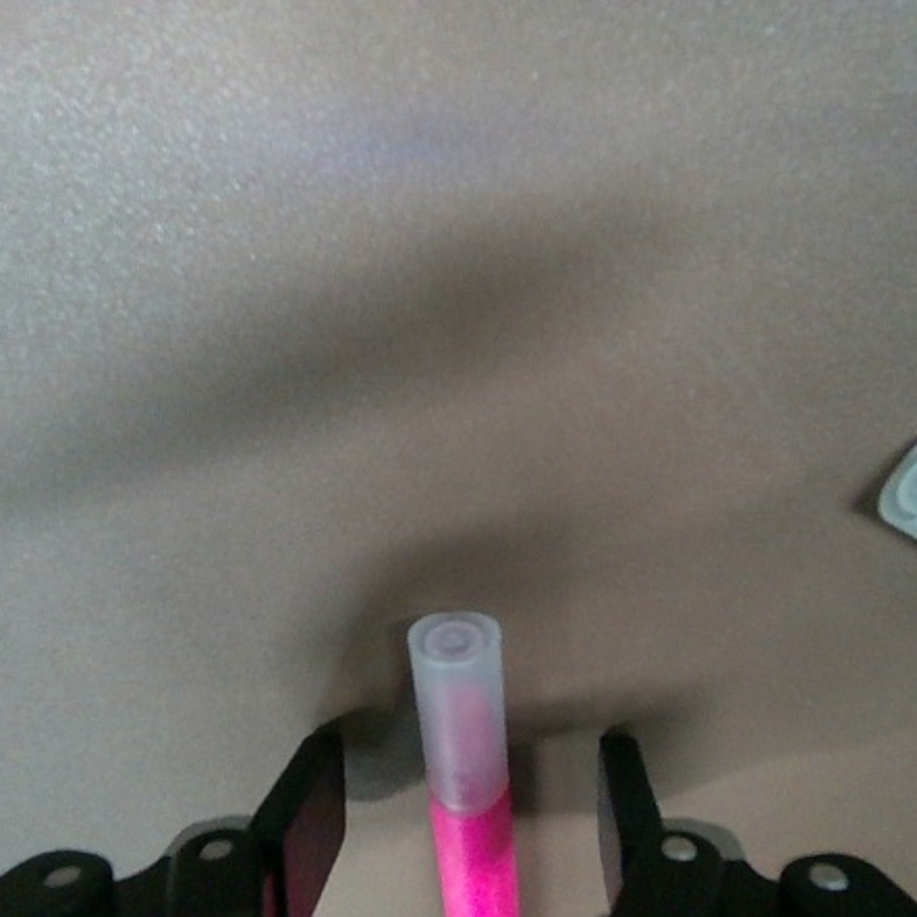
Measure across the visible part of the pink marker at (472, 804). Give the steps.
Actual span ≈ 1.4 cm
Endpoints: (433, 807), (509, 802)
Apparent span = √((509 − 433)² + (807 − 802)²) = 76 px
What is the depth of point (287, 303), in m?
0.115
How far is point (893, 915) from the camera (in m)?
0.099
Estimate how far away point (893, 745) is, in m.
0.153
